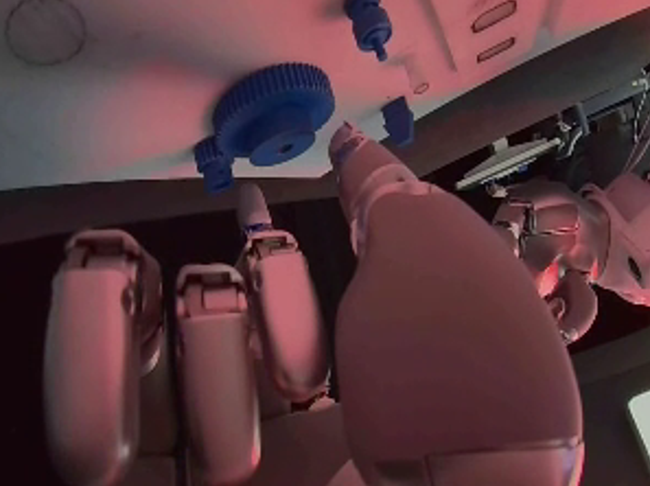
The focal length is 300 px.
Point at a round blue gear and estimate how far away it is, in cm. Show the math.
Position in the image: (268, 117)
Opposite edges: (215, 135), (331, 96)
Span in the image = √((331 - 215)² + (135 - 96)²) = 122 px
Actual span ≈ 5.5 cm
Depth = focal length · actual span / span in the image = 300 · 5.5 / 122 = 13.5 cm
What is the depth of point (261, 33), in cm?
9.6
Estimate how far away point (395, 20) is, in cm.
11.5
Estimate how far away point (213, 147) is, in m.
0.142
